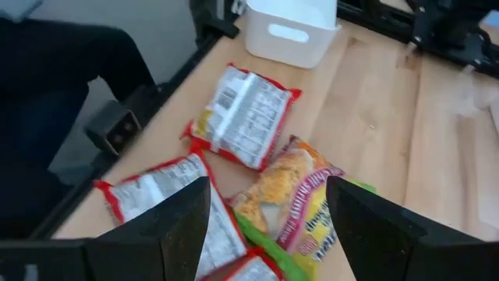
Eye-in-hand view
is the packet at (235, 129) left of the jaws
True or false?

True.

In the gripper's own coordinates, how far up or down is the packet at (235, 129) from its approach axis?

Down by 0.035 m.

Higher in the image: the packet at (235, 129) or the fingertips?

The packet at (235, 129).

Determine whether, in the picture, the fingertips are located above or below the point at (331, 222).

Above.

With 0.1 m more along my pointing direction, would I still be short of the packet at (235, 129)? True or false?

True.

